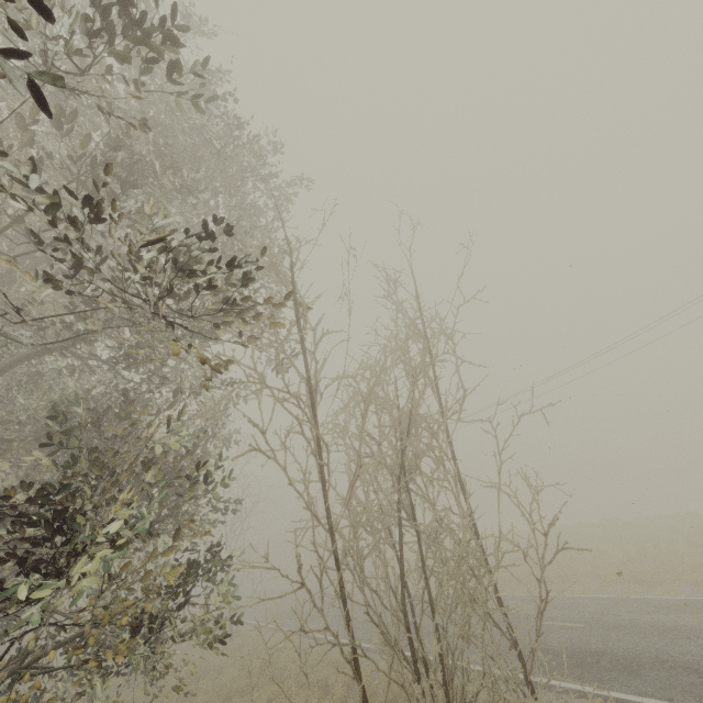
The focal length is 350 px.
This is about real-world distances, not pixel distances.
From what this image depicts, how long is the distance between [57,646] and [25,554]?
3.67 m

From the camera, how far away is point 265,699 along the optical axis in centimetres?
1263

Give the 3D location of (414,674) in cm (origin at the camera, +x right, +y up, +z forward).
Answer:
(102, -523, 569)

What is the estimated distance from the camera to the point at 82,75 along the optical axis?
3.37m

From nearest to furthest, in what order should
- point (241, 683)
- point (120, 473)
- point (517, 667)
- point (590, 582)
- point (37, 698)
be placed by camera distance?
point (120, 473)
point (37, 698)
point (517, 667)
point (241, 683)
point (590, 582)

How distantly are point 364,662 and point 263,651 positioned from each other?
5892 mm

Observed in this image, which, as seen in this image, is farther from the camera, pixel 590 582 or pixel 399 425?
pixel 590 582

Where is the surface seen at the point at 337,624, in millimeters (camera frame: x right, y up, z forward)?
(-757, -15058, 19391)

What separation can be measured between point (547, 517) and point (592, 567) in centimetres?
3247

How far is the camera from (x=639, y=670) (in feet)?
30.1

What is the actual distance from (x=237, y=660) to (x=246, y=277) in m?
21.7

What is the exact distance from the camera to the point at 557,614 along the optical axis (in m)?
13.8

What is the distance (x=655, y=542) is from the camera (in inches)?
825

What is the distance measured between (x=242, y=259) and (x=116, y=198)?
387 cm

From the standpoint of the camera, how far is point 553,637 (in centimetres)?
1198

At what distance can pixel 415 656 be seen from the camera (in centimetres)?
583

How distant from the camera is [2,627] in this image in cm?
909

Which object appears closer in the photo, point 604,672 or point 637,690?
point 637,690

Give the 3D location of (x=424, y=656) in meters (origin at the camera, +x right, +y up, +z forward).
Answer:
(1.20, -5.03, 5.80)

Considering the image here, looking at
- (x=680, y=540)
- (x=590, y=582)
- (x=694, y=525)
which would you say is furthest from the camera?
(x=694, y=525)
